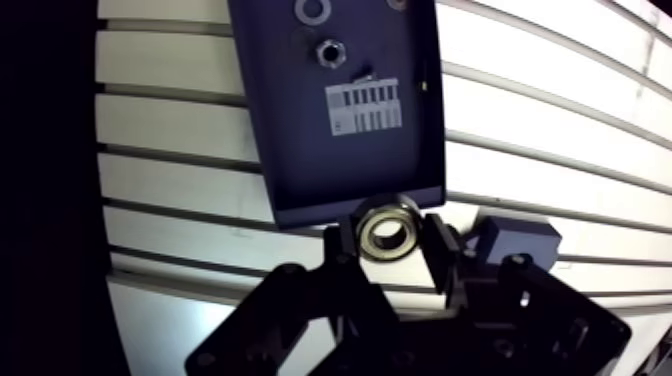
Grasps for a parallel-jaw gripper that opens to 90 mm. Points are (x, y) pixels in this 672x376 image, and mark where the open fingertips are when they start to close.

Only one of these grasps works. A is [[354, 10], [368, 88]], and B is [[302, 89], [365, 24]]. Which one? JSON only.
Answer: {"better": "B", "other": "misses"}

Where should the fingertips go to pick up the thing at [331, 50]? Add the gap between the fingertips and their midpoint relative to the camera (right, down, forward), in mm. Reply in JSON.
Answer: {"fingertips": [[302, 54], [359, 52]], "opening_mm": 38, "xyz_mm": [6, -91, 242]}

